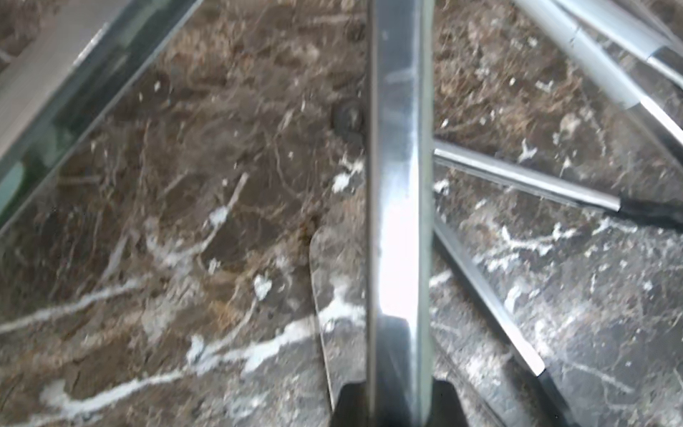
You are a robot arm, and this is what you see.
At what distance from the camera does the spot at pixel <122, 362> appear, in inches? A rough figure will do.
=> Approximately 10 in.
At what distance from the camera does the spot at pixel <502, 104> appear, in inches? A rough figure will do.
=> Approximately 11 in.
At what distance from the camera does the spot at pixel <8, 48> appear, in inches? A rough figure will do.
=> Approximately 10 in.
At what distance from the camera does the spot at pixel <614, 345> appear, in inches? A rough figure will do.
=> Approximately 11 in.
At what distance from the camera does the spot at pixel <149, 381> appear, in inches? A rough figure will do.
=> Approximately 10 in.
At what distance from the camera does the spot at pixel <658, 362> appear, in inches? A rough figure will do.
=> Approximately 11 in.
